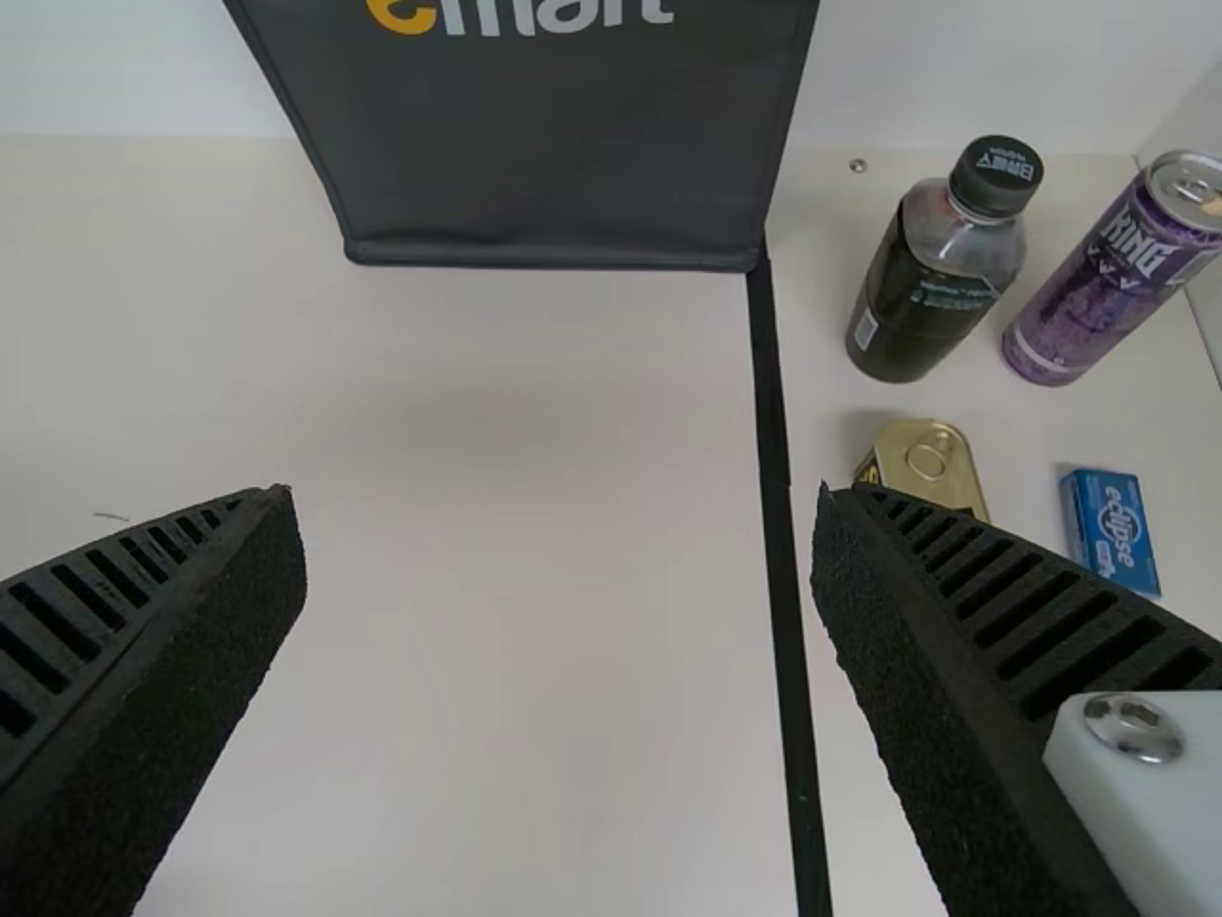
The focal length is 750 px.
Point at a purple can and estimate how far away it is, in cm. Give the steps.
Location: (1156, 237)
Edge pixels: (1088, 236), (1158, 306)
Size in the image = √((1158 − 1088)² + (306 − 236)²) = 99 px
Actual size ≈ 5.5 cm
Depth = focal length × actual size / size in the image = 750 × 5.5 / 99 = 41.7 cm
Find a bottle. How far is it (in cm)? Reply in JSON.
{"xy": [951, 249], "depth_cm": 39.5}
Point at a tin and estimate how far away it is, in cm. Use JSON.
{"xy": [919, 457], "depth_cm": 43.2}
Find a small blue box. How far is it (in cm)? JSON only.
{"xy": [1100, 501], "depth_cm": 45.1}
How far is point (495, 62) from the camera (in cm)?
39.3
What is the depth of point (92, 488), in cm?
46.5
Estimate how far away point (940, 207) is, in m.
0.394
